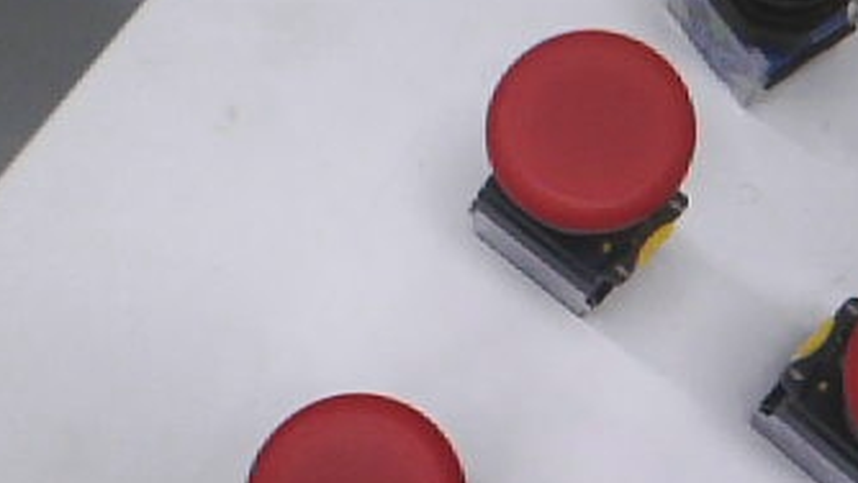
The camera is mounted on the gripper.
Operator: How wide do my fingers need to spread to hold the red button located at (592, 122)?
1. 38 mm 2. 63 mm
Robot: 1
